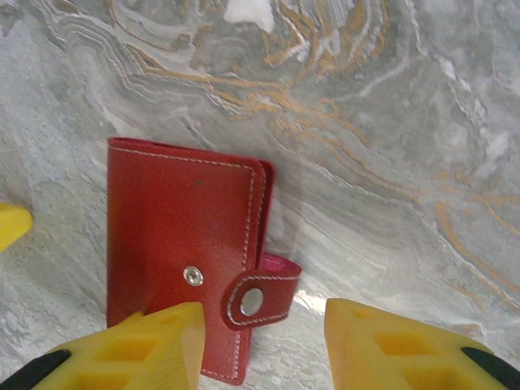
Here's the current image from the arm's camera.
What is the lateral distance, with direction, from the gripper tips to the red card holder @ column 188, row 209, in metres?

left by 0.030 metres

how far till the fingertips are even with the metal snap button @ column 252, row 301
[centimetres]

about 1.6 centimetres

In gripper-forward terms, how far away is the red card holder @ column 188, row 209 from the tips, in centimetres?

about 4.3 centimetres

